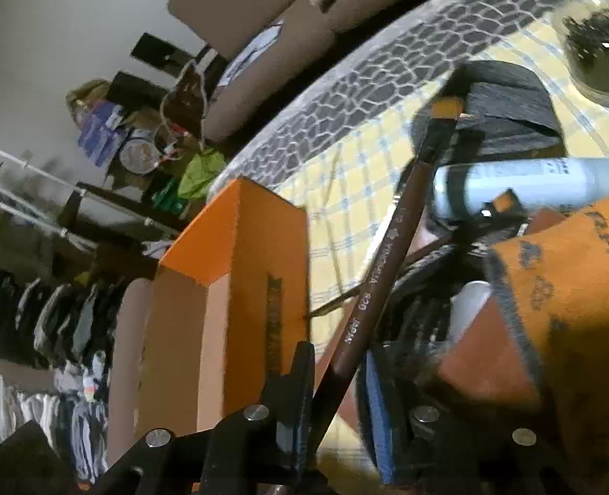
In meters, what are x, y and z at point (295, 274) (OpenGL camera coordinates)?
(-0.009, -0.026, -0.310)

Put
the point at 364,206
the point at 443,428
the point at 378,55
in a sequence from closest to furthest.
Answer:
the point at 443,428
the point at 364,206
the point at 378,55

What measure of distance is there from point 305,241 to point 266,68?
0.803 metres

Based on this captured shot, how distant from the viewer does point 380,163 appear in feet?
1.017

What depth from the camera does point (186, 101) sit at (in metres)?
1.138

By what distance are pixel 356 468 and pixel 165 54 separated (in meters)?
1.883

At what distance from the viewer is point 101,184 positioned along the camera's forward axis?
167.9 centimetres

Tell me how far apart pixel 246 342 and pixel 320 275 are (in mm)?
106

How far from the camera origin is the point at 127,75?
4.745ft

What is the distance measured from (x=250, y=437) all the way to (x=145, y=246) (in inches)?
60.14

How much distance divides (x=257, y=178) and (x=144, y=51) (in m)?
1.483

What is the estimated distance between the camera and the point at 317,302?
29.8 centimetres

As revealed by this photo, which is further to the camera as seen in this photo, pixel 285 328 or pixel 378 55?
pixel 378 55

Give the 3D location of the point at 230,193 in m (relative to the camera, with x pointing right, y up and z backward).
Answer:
(-0.079, 0.057, -0.336)

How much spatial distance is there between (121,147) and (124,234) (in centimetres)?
47.7

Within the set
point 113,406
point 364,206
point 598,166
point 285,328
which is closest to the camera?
point 598,166

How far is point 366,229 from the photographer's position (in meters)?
0.293

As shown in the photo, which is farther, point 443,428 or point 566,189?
point 566,189

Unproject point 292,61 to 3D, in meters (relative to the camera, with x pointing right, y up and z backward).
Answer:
(-0.047, 0.564, -0.874)

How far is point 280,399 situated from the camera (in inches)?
3.49

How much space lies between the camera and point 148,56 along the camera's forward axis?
1.387 meters

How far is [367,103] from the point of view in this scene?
0.372 m

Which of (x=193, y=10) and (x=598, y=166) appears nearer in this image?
(x=598, y=166)
